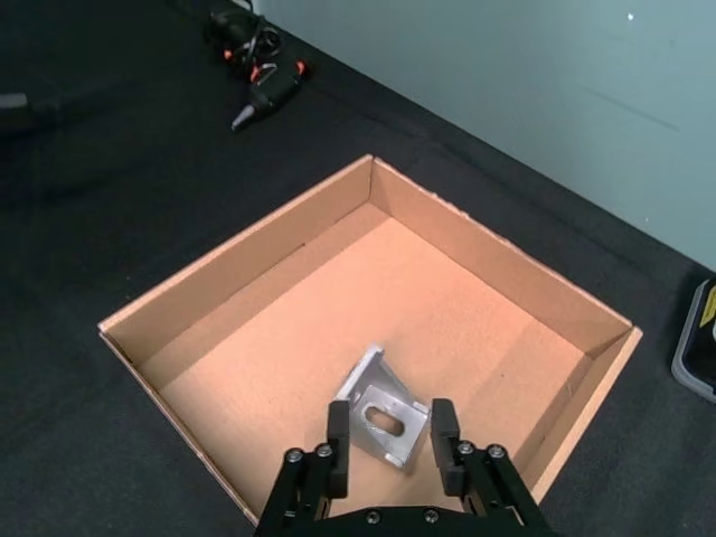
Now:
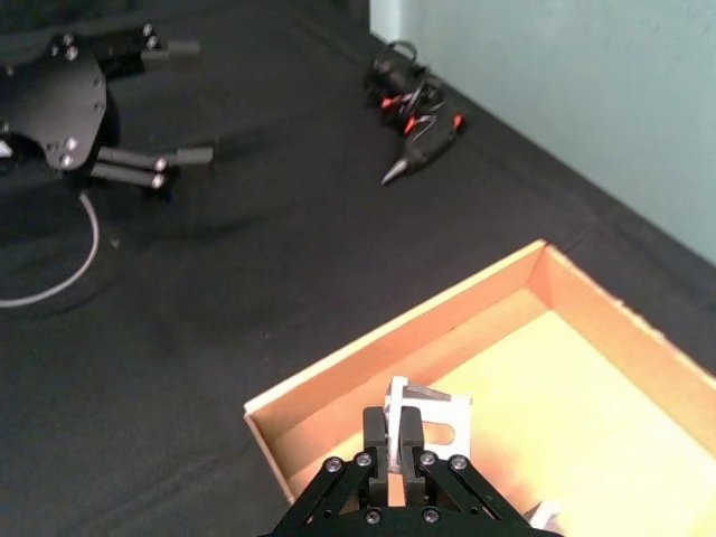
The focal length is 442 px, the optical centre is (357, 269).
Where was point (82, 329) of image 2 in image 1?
out of view
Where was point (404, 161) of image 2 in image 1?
[251, 106]
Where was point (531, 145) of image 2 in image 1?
[372, 84]
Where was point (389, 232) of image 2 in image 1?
[243, 172]
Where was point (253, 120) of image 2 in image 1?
[95, 84]
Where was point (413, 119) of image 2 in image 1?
[256, 67]
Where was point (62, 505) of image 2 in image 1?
out of view
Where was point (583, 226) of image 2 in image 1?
[418, 146]
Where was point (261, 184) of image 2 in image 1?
[109, 143]
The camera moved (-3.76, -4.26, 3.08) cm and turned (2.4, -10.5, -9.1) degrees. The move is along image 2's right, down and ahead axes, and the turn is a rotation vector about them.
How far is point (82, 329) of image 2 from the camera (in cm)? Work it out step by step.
Same point in image 1: out of view, so can't triangulate
Estimated depth ≈ 26.9 cm
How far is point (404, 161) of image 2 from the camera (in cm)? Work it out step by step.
Same point in image 1: (251, 106)
Lens distortion: small
With the camera's turn undone = (251, 106) rotated by (-2.4, 10.5, 9.1) degrees = (359, 122)
Disparity in x = 359 − 404 = -45 px
Pixels from centre = 359 − 357 = 2 px
Depth = (focal length × move right − pixels from centre × move ahead) / disparity = (442 × (-3.76) − 2 × 3.08) / (-45) = (-1661.92 − 6.16) / (-45) = -1668.08 / (-45) = 37.1 cm
